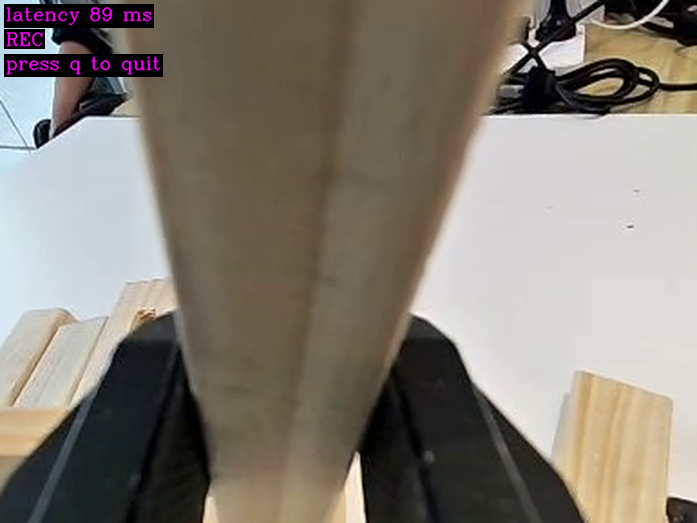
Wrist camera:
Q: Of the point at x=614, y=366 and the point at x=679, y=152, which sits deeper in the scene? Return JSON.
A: {"estimate": "point at x=679, y=152"}
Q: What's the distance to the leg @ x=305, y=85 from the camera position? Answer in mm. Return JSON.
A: {"estimate_mm": 43}
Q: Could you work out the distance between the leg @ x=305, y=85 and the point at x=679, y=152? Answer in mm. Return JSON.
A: {"estimate_mm": 386}
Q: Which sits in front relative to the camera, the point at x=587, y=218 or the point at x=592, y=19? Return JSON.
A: {"estimate": "point at x=587, y=218"}
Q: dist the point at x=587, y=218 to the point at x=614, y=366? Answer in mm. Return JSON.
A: {"estimate_mm": 107}
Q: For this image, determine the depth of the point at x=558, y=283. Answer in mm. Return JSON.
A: {"estimate_mm": 295}
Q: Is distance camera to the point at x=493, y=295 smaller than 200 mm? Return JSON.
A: {"estimate": false}
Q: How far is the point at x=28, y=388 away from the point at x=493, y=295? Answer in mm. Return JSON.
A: {"estimate_mm": 245}
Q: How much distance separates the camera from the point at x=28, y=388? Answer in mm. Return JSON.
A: {"estimate_mm": 264}
